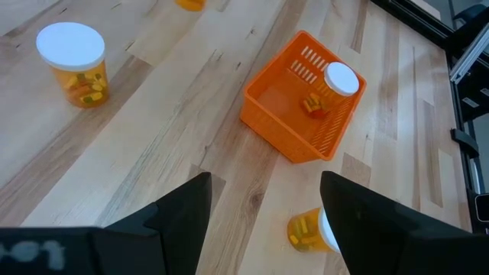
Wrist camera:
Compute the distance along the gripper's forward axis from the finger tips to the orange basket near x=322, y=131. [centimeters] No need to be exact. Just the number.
20
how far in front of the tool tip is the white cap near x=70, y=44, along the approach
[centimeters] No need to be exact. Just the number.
11
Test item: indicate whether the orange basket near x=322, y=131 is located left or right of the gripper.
right
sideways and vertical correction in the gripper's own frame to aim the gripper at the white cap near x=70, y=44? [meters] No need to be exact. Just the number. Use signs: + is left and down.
(+0.15, -0.06)
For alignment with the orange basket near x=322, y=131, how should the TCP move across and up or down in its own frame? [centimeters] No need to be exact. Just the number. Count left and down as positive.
(-8, +4)
